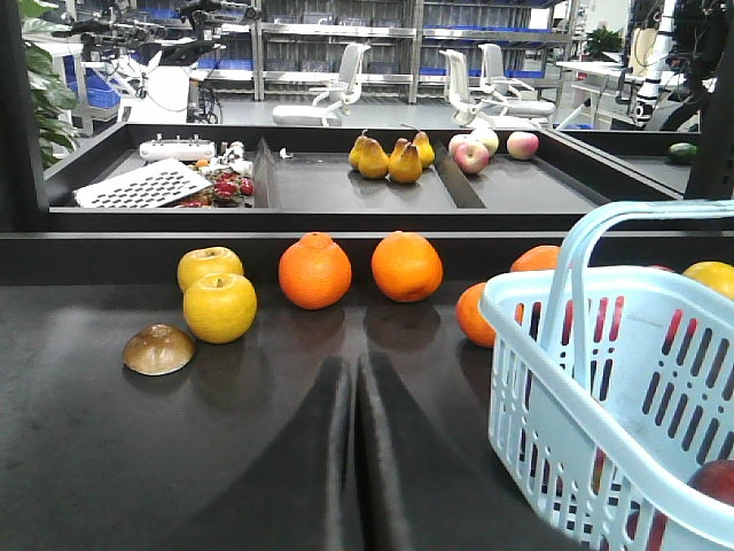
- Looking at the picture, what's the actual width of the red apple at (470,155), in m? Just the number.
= 0.075
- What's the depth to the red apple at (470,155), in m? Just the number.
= 1.323
